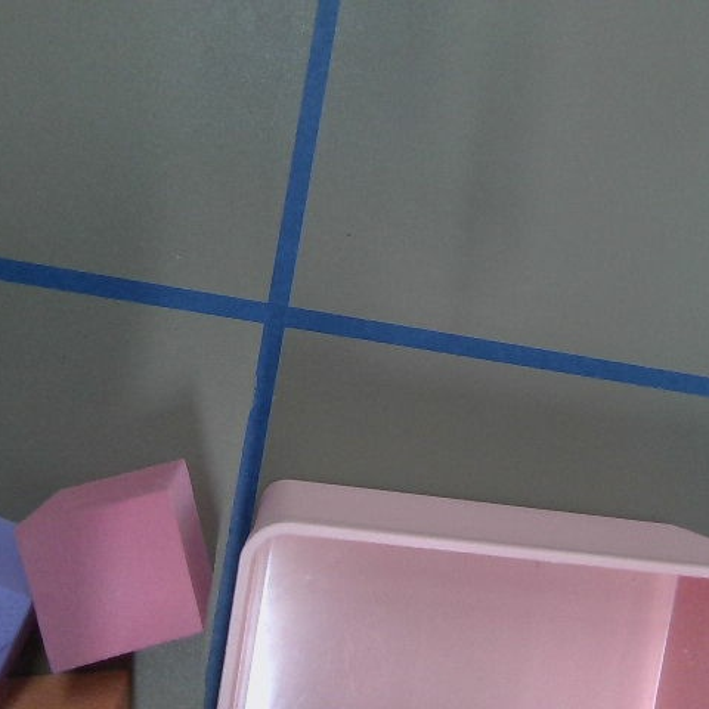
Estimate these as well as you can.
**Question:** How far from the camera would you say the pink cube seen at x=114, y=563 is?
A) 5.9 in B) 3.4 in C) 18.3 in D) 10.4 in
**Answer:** D

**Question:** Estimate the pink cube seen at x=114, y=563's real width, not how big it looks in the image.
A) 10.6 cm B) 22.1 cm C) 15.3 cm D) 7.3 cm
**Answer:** D

